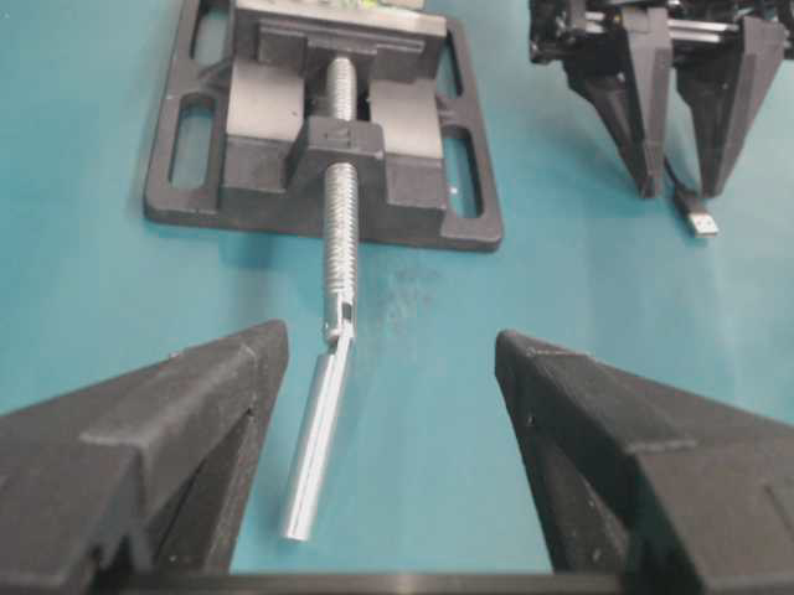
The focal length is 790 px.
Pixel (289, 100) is 2.9 centimeters above the work surface.
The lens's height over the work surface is 26.9 centimeters.
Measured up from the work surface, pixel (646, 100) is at 5.3 centimeters.
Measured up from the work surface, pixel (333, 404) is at 3.5 centimeters.
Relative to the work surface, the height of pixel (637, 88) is 5.7 centimeters.
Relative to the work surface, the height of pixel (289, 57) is 3.6 centimeters.
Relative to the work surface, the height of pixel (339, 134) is 5.5 centimeters.
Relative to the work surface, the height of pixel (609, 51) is 5.6 centimeters.
